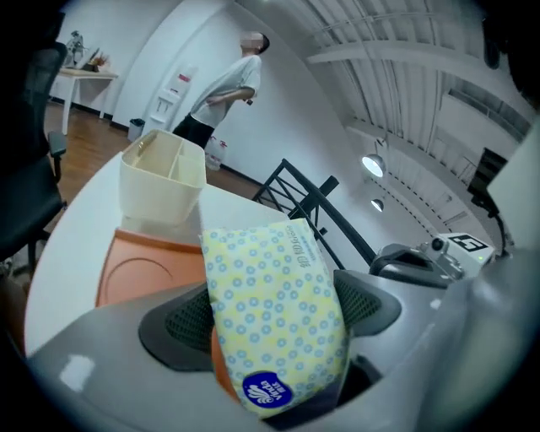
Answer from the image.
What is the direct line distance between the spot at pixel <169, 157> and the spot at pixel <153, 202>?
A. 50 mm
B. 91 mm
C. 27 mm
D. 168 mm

D

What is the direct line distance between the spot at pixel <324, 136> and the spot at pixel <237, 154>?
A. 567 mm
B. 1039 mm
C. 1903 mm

C

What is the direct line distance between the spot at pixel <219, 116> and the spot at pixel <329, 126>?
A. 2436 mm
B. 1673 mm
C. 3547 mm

A

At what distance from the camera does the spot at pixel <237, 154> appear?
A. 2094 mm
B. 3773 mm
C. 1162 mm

A

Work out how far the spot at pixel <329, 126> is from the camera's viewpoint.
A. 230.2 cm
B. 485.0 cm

A

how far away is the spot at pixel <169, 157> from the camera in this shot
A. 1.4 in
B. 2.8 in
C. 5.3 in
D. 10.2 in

D

